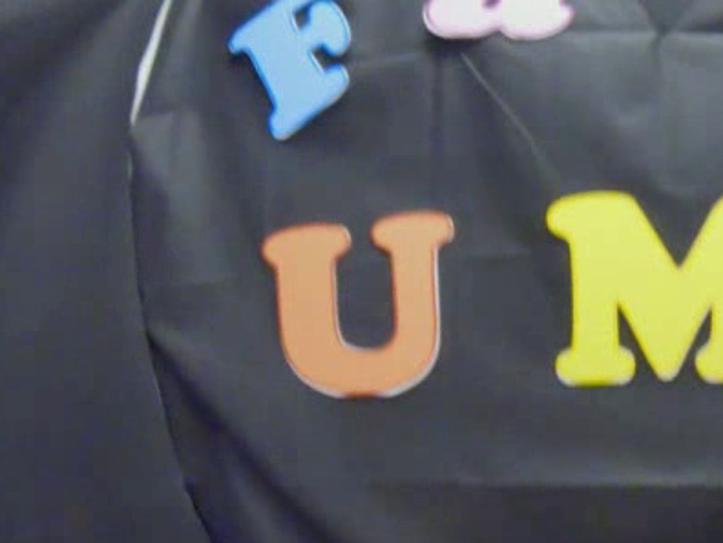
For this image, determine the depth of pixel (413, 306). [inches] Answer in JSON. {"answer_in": 36.8}
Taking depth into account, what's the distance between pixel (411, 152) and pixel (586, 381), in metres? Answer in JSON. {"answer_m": 0.503}
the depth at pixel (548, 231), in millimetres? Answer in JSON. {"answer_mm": 830}
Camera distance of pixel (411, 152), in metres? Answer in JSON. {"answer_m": 0.950}
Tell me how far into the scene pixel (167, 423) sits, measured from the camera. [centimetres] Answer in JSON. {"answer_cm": 114.7}
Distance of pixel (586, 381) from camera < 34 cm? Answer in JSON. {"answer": false}
